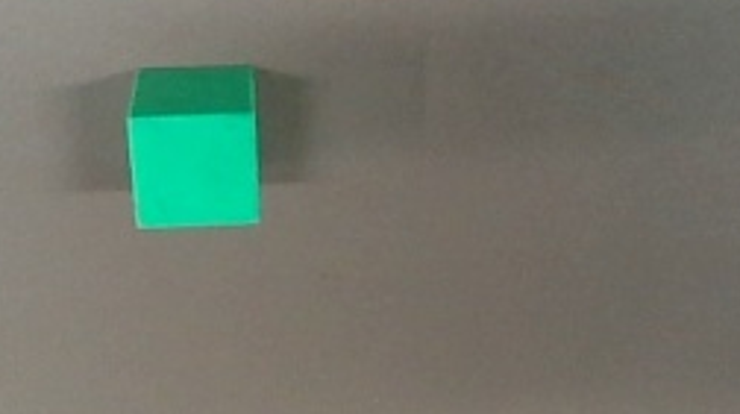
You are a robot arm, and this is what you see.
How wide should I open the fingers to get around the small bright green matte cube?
34 millimetres

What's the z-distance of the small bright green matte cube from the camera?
299 millimetres

